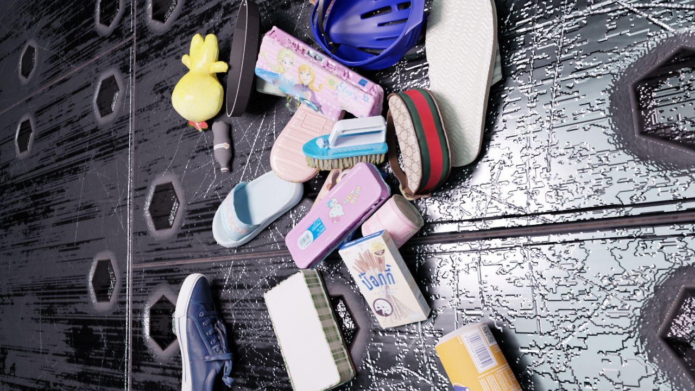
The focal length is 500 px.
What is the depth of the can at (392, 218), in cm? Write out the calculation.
Endpoints: (363, 236), (404, 197)
Physical size ≈ 8.7 cm
Size in the image = sqrt((404 - 363)^2 + (236 - 197)^2) = 57 px
Depth = focal length * physical size / size in the image = 500 * 8.7 / 57 = 76.3 cm
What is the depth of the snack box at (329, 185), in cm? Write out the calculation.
Endpoints: (388, 186), (337, 246)
Physical size ≈ 13.5 cm
Size in the image = sqrt((388 - 337)^2 + (246 - 186)^2) = 79 px
Depth = focal length * physical size / size in the image = 500 * 13.5 / 79 = 85.4 cm
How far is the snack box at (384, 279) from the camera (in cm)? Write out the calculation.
Endpoints: (360, 237), (408, 323)
Physical size ≈ 15.0 cm
Size in the image = sqrt((408 - 360)^2 + (323 - 237)^2) = 98 px
Depth = focal length * physical size / size in the image = 500 * 15.0 / 98 = 76.5 cm
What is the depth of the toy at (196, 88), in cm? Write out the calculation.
Endpoints: (215, 35), (190, 125)
Physical size ≈ 20.6 cm
Size in the image = sqrt((215 - 190)^2 + (125 - 35)^2) = 93 px
Depth = focal length * physical size / size in the image = 500 * 20.6 / 93 = 110.8 cm
